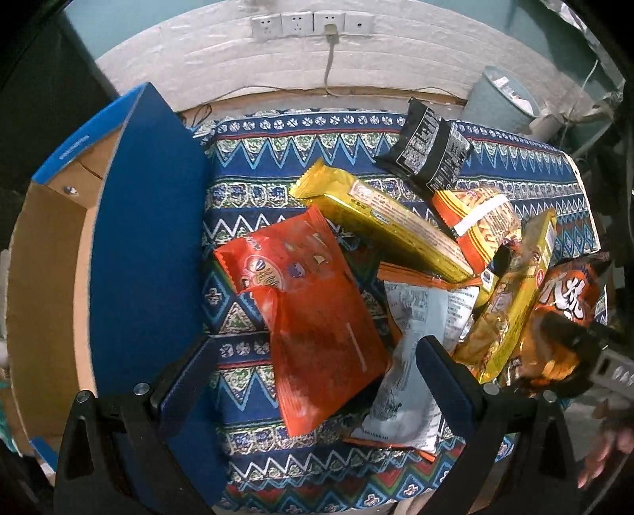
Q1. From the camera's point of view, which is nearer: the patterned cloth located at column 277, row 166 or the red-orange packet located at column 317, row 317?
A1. the red-orange packet

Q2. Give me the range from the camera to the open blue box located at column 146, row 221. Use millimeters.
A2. 114 millimeters

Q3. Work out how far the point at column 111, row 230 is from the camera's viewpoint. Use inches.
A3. 3 inches

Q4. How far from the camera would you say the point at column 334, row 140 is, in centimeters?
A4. 22 centimeters

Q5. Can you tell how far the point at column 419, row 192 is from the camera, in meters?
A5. 0.21 meters

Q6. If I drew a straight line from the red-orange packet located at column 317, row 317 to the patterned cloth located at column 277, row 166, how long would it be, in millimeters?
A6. 145 millimeters

